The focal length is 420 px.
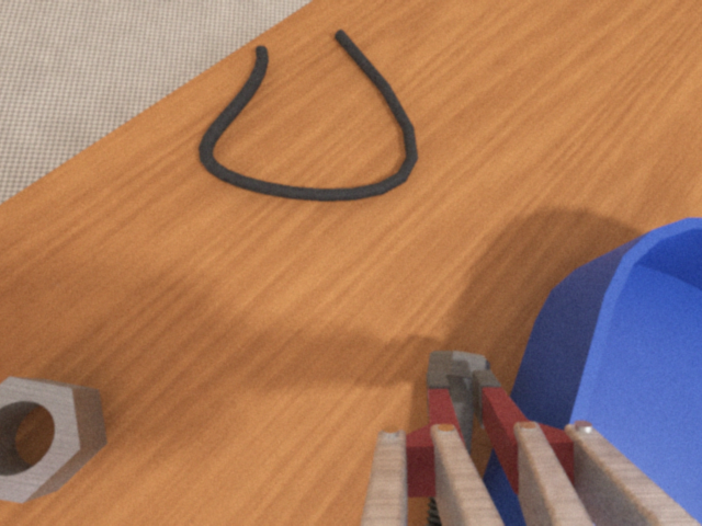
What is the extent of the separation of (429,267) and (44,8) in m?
1.74

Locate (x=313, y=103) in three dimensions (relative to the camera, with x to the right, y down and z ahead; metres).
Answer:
(-0.021, -0.089, 0.237)

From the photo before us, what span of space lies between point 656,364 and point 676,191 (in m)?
0.11

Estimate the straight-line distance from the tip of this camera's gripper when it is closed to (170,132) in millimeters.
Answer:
191

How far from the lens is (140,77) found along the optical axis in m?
1.35

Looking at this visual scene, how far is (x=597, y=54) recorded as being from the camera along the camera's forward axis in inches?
10.42

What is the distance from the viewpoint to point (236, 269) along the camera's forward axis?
0.673 ft

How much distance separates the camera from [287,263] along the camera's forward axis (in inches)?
8.17

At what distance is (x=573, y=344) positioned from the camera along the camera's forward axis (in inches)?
6.23

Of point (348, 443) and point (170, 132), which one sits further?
point (170, 132)

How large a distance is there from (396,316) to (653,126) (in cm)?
21.1

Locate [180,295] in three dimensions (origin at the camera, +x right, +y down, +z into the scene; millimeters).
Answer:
(-78, 15, 200)

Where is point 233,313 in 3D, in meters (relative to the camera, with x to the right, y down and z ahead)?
(-0.054, 0.024, 0.198)

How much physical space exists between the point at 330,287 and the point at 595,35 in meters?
0.25

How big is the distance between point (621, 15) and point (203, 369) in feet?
1.15

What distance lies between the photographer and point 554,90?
0.25m

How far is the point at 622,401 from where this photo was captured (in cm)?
19.3

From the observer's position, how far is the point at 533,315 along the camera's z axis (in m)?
0.21

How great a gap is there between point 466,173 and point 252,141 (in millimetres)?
118

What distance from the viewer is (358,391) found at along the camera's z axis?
0.626ft

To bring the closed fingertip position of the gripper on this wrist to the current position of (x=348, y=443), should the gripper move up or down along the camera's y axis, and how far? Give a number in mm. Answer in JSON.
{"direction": "down", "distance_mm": 28}
